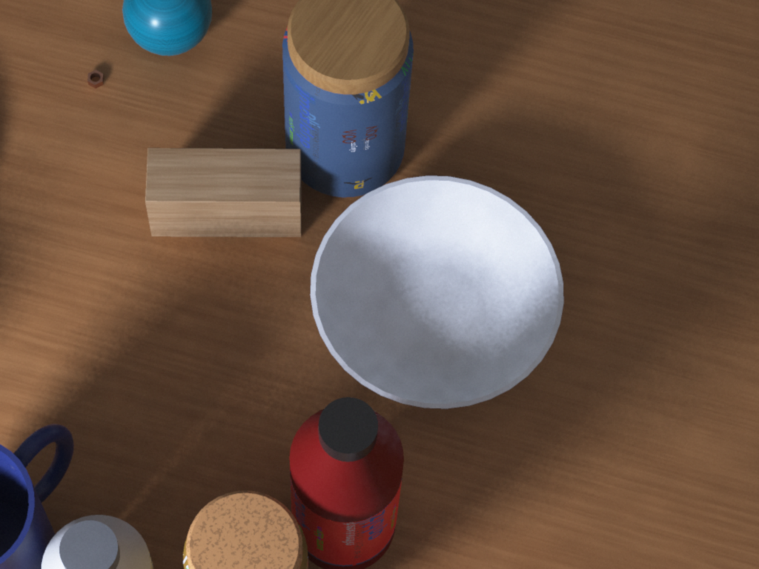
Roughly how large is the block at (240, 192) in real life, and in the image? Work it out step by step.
Real size ~ 9.2 cm
Edges: (145, 192), (300, 192)
Apparent size = 300 - 145 = 155 px
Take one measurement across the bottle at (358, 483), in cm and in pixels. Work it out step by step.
Real size ~ 5.8 cm
Edges: (290, 483), (401, 483)
Apparent size = 401 - 290 = 111 px
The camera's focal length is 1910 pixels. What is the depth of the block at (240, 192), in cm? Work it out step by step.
Depth = focal length * real size / apparent size = 1910 * 9.2 / 155 = 113.4 cm
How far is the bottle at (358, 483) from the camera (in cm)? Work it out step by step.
Depth = focal length * real size / apparent size = 1910 * 5.8 / 111 = 99.8 cm
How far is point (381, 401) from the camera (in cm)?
114.5
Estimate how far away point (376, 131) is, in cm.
112.1
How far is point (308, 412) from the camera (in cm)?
114.1
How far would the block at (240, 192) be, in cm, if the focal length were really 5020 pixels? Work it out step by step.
Depth = focal length * real size / apparent size = 5020 * 9.2 / 155 = 298.0 cm
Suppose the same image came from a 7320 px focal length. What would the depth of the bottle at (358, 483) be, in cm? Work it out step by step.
Depth = focal length * real size / apparent size = 7320 * 5.8 / 111 = 382.5 cm
